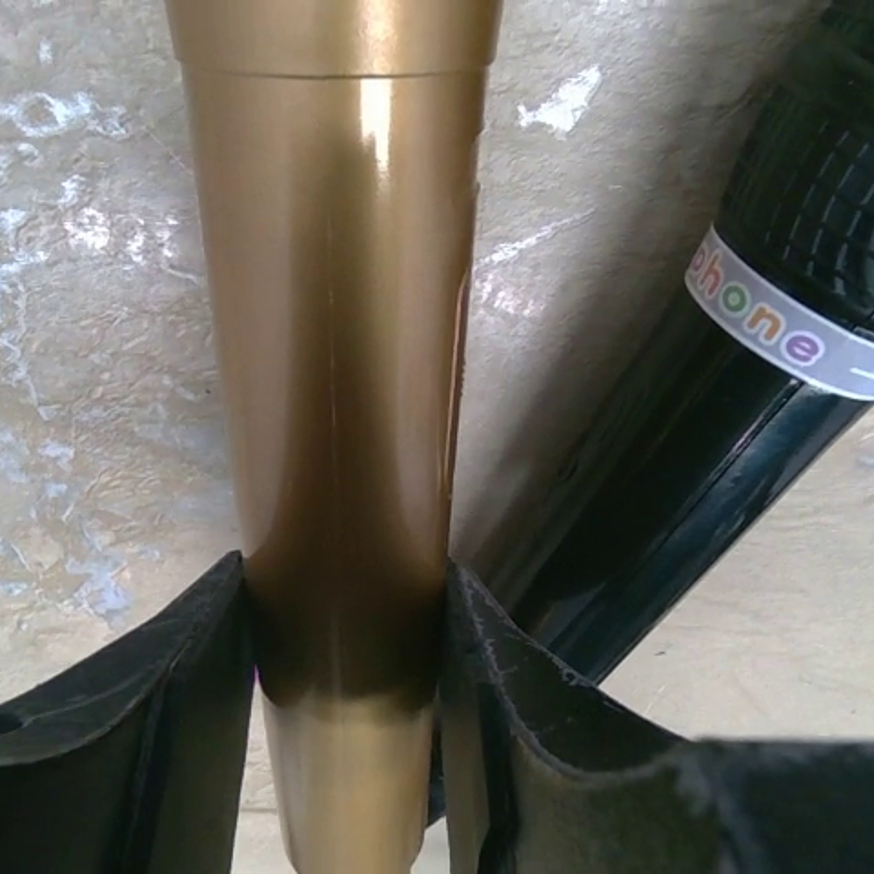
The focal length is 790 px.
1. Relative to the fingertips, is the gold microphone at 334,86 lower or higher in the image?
higher
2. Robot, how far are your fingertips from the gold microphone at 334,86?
approximately 9.1 cm
